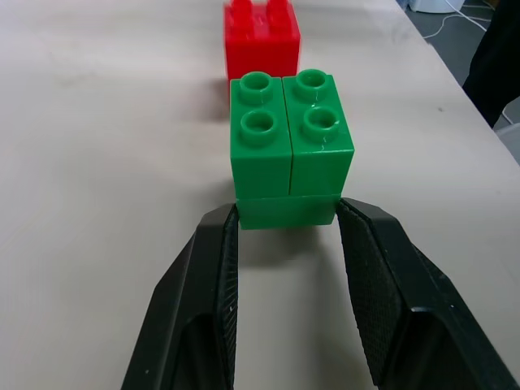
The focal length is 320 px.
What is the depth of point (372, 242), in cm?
7.7
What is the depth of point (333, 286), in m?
0.096
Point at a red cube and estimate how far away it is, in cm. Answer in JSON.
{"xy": [262, 41], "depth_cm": 12.6}
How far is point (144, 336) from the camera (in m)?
0.060
